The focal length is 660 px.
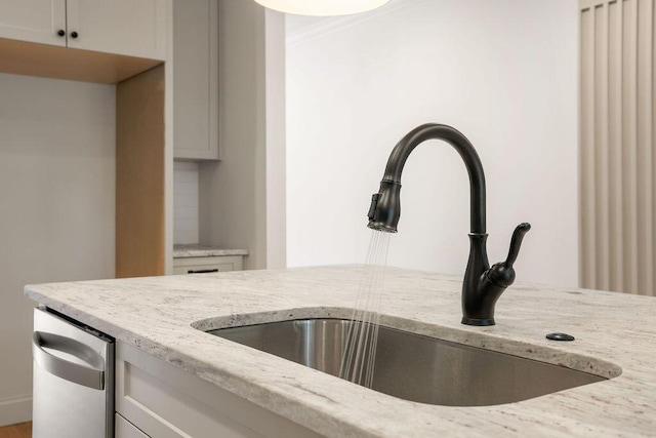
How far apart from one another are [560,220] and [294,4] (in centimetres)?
302

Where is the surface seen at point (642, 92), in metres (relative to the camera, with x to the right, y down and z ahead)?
(1.70, -0.68, 3.55)

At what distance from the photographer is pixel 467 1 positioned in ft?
16.5

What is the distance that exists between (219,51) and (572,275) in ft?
8.58

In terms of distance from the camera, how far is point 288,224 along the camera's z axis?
7227 mm

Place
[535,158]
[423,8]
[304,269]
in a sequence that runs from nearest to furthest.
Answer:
[304,269]
[535,158]
[423,8]

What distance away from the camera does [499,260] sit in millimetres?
4773

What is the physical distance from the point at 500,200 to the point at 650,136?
1.37 m

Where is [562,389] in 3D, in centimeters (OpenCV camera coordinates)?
(37, 27, 104)

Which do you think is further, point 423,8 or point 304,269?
point 423,8

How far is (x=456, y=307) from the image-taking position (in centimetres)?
146

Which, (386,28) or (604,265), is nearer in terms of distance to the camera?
(604,265)

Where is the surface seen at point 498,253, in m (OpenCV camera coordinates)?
(1.25, 0.25, 4.79)

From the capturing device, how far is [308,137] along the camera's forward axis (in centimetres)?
698

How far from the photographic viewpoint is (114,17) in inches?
124

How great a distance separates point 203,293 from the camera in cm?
165

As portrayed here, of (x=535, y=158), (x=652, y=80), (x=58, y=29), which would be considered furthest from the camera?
(x=535, y=158)

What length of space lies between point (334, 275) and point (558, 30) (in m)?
3.08

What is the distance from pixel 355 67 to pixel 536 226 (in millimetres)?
2627

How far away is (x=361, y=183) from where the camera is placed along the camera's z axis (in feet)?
20.5

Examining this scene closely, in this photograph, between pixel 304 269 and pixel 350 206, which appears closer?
pixel 304 269

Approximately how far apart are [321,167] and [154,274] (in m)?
3.56

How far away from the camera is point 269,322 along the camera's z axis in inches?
55.7
